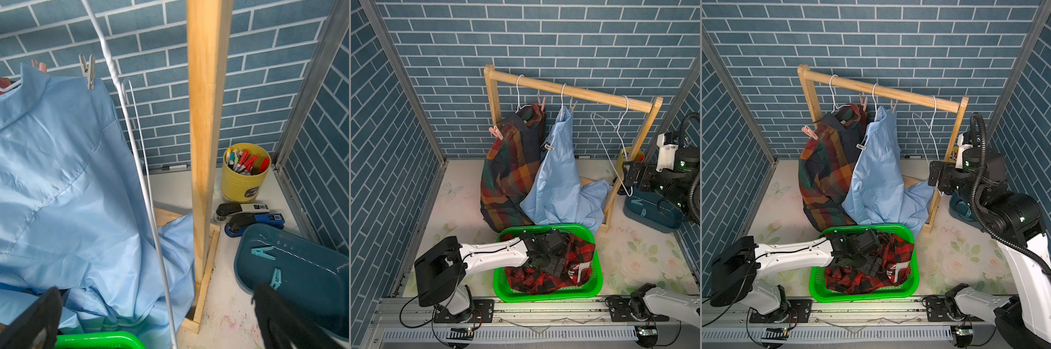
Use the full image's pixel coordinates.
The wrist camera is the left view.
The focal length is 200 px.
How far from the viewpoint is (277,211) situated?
627 millimetres

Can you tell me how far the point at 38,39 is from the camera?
432 millimetres

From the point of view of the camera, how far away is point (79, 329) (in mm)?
395

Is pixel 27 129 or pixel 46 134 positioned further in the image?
pixel 46 134

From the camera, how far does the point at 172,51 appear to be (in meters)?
0.488

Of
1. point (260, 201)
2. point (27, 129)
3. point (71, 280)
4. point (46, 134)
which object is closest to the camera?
point (27, 129)

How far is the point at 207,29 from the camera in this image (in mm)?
103

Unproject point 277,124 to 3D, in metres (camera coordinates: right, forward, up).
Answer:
(0.326, 0.678, 0.149)

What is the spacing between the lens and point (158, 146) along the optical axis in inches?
27.62

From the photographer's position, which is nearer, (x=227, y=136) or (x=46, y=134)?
(x=46, y=134)

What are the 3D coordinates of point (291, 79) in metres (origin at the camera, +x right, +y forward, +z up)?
(0.307, 0.572, 0.237)

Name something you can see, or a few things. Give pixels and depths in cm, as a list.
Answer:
- glossy dark teal tray (324, 287): 49.7 cm

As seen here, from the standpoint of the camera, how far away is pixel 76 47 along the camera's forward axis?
45.4 cm

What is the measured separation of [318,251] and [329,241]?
0.094m

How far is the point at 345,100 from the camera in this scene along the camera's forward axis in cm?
49.3

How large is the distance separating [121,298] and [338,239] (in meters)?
0.553

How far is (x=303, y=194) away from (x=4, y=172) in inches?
29.96

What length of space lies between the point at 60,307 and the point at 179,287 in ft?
1.405
